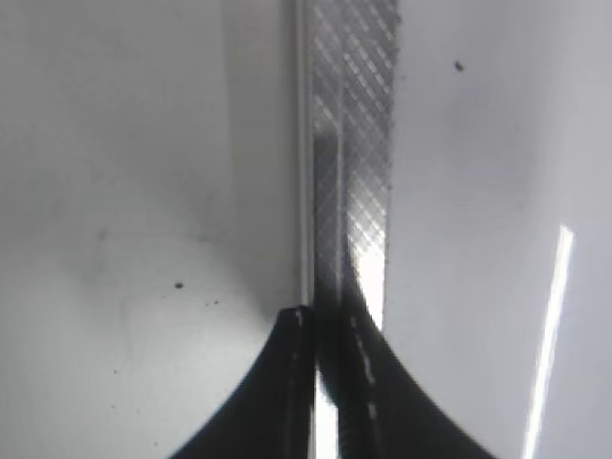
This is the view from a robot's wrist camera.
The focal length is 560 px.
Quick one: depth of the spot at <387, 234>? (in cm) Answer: 11.5 cm
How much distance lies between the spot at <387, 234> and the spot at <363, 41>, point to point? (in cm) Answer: 3.9 cm
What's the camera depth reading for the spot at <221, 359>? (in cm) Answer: 12.2 cm
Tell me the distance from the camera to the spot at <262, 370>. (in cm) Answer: 9.3 cm
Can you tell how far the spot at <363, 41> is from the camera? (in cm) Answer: 9.7 cm
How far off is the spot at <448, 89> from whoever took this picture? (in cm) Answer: 10.5 cm
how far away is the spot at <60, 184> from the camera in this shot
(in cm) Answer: 10.2 cm
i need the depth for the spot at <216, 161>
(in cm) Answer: 10.5 cm
